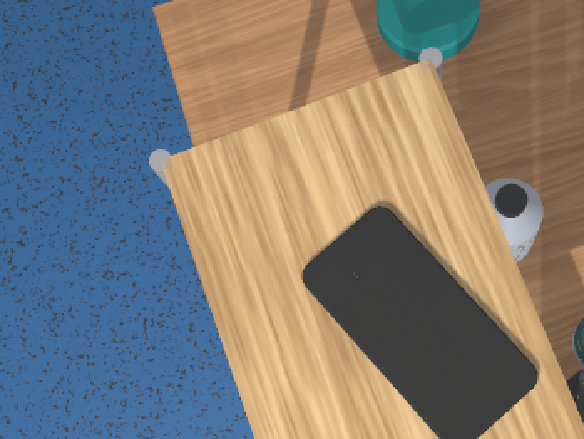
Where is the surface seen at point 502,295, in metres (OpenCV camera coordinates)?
(0.137, 0.049, 0.705)

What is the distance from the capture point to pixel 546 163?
1.18m

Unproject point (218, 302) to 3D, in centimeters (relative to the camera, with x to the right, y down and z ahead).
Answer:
(-4.8, 5.5, 72.7)

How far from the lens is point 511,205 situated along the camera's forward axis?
3.352 feet

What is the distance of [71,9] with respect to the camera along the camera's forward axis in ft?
7.66

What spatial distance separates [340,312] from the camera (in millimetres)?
707

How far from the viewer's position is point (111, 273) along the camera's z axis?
218.4 cm

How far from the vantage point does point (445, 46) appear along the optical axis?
3.903 feet

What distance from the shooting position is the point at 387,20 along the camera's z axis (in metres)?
1.20

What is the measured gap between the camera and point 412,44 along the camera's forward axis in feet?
3.92

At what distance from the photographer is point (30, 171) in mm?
2257
